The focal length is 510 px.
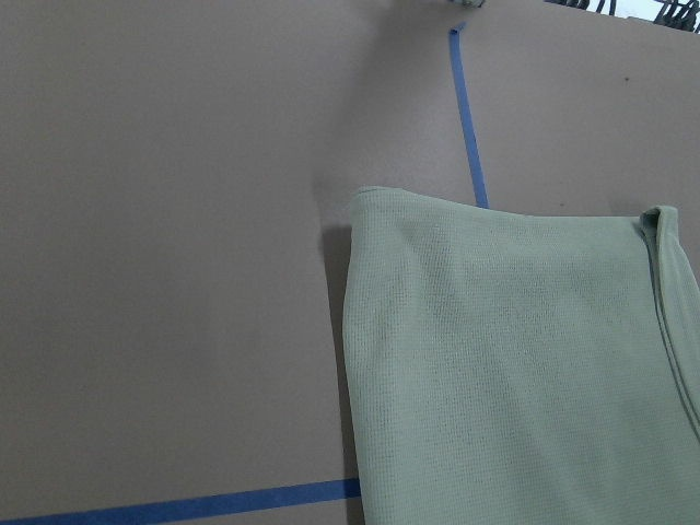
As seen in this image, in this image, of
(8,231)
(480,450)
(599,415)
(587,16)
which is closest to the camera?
(8,231)

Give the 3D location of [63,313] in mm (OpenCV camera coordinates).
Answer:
(-155, 26, 274)

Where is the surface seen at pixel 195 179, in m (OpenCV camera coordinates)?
(-0.098, -0.054, 0.322)

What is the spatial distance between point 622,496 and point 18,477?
355 mm

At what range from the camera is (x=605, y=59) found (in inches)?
19.10

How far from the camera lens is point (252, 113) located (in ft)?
1.15

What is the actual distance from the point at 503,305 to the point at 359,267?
108 millimetres

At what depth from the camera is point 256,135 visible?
1.133ft

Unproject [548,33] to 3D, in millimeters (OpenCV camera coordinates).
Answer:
(184, -216, 473)

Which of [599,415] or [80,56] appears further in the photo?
[599,415]

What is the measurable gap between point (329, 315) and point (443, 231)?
0.350 ft

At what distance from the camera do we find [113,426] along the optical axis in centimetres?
26.3

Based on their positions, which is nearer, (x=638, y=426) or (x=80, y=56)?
(x=80, y=56)

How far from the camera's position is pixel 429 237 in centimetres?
35.7

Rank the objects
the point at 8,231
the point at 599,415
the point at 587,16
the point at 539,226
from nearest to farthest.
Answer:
the point at 8,231 → the point at 599,415 → the point at 539,226 → the point at 587,16

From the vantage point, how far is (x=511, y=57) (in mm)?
446

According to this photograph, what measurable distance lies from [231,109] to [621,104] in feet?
1.17

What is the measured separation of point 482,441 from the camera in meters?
0.32

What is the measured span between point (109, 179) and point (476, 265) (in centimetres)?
24.7

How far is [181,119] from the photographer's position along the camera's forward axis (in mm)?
332

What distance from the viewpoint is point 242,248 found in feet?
1.04

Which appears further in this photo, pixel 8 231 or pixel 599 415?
pixel 599 415

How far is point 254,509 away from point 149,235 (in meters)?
0.17
